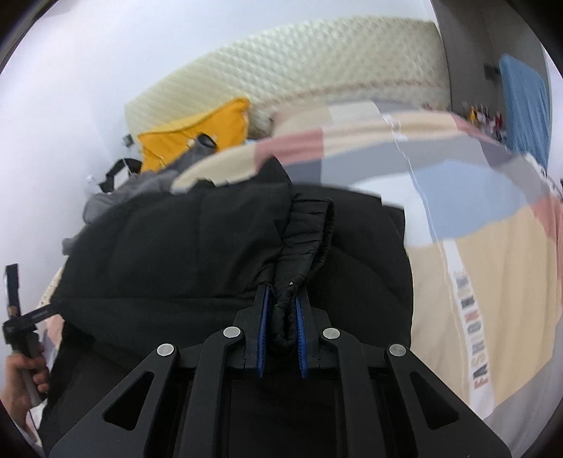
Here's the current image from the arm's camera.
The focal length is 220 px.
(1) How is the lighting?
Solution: The scene is lit by soft light, with the wall at left looking bright.
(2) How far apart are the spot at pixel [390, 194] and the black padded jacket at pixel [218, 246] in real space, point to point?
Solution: about 0.285 meters
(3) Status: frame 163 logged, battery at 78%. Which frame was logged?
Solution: Frame 163
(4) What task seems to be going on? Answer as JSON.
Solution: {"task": "handling or folding a black garment on a bed"}
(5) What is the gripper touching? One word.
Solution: Fabric
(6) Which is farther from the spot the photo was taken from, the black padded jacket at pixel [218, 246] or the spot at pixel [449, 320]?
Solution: the spot at pixel [449, 320]
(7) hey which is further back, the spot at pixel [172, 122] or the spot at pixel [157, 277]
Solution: the spot at pixel [172, 122]
